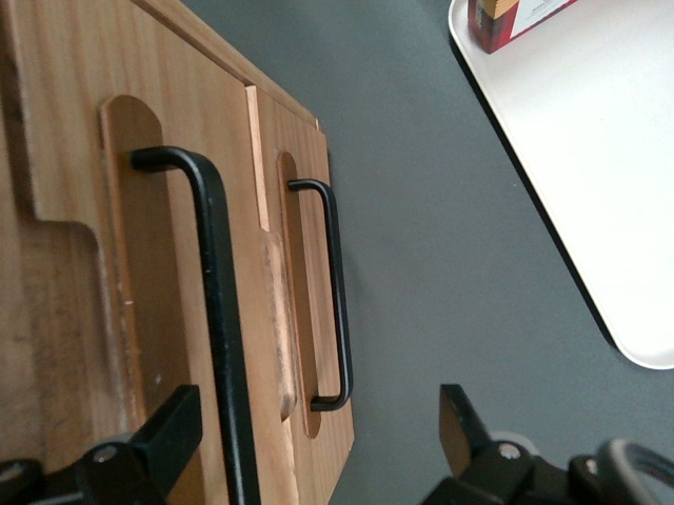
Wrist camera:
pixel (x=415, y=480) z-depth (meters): 0.42
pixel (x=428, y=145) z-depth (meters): 0.39
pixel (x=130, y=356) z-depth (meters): 0.14
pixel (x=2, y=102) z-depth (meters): 0.11
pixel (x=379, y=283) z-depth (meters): 0.41
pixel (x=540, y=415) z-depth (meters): 0.38
